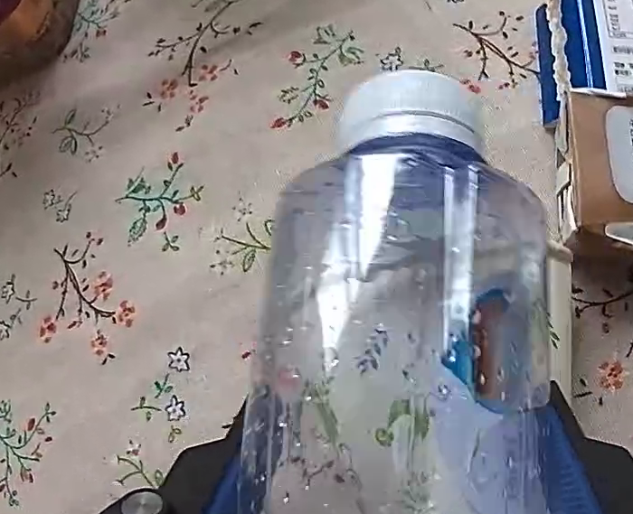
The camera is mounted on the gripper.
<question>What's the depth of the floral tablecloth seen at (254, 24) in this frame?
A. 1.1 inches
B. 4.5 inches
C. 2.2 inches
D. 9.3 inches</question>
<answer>D</answer>
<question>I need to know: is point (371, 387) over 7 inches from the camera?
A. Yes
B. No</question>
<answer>B</answer>
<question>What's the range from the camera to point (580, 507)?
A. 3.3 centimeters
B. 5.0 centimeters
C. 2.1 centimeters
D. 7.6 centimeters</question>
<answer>D</answer>
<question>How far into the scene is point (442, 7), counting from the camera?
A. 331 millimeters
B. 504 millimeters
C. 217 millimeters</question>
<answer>C</answer>
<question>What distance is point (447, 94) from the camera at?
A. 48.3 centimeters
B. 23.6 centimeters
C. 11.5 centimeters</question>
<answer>C</answer>
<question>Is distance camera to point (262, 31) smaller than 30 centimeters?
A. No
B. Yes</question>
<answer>B</answer>
